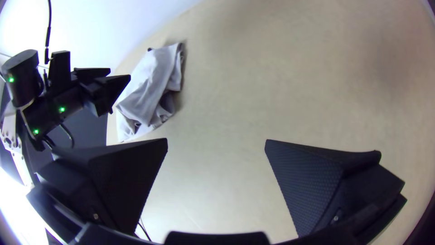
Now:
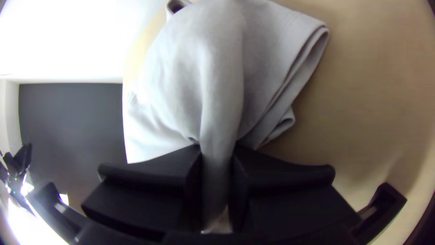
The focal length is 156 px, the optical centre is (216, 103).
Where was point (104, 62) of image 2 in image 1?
[103, 64]
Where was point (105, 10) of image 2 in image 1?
[129, 19]
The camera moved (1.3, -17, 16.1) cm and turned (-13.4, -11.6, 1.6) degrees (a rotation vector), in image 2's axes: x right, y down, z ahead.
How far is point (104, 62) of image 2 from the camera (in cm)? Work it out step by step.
Match in image 1: (103, 64)
Lens distortion: too large to triangulate
Depth ~ 52.5 cm
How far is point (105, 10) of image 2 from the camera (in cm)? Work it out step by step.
Match in image 1: (129, 19)
Lens distortion: too large to triangulate
Depth ~ 22.0 cm
